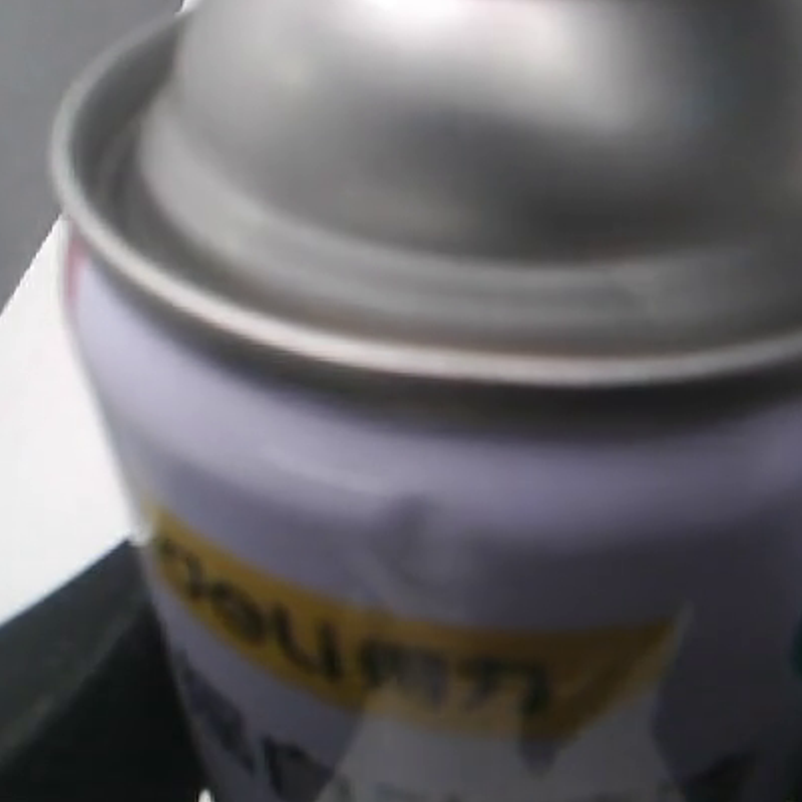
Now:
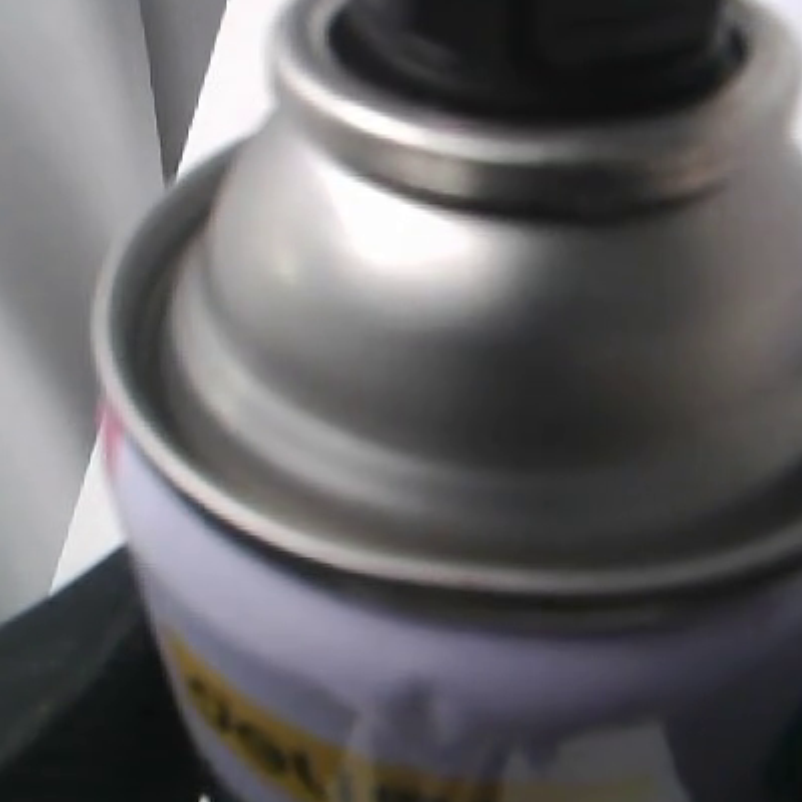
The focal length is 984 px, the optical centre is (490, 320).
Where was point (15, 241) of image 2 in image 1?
out of view
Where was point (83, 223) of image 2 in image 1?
out of view
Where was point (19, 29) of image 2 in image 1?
out of view
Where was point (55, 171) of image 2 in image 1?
out of view
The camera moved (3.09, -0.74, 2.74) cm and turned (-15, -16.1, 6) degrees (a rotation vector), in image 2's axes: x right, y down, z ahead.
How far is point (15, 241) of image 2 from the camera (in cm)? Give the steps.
In image 1: out of view, so can't triangulate
Depth by eye ~ 67.6 cm
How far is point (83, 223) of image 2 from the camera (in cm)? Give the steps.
In image 1: out of view, so can't triangulate
Depth by eye ~ 69.8 cm
